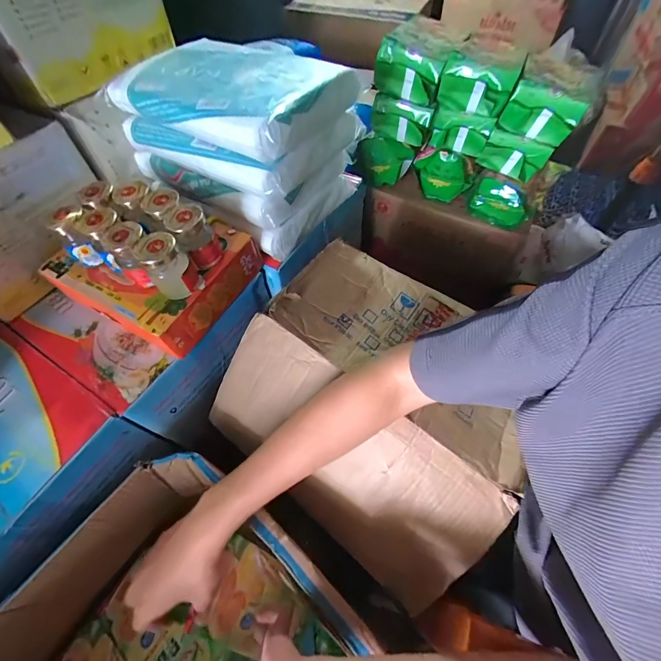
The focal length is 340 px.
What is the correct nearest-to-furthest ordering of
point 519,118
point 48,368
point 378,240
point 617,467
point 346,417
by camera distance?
point 617,467
point 346,417
point 48,368
point 519,118
point 378,240

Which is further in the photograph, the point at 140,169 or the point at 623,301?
the point at 140,169

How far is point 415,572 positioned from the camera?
1.410 ft

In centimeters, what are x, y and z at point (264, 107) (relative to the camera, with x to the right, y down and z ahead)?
(-7.5, -25.4, 38.2)

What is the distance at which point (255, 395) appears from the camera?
47.6 centimetres

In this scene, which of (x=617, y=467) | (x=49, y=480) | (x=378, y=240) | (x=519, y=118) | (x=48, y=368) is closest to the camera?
(x=617, y=467)

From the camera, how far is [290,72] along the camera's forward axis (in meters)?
0.433

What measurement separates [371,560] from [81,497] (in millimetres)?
390

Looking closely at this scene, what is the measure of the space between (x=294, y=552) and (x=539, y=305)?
36.5 cm

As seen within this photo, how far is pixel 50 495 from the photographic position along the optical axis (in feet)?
1.302

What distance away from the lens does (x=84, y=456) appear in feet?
1.365

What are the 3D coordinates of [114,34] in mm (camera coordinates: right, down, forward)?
(-308, -422, 479)

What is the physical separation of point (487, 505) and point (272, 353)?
319 mm

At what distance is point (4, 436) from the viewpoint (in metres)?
0.423

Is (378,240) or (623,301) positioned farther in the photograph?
(378,240)

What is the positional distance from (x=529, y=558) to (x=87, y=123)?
2.599 feet

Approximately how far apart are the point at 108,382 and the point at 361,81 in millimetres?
531

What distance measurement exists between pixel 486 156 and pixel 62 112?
67.6 centimetres

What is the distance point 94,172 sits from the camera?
0.530 m

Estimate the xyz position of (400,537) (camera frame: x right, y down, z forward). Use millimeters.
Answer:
(89, 266, 430)

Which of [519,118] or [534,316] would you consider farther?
[519,118]

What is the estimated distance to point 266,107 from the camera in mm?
381

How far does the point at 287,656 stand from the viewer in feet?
1.034
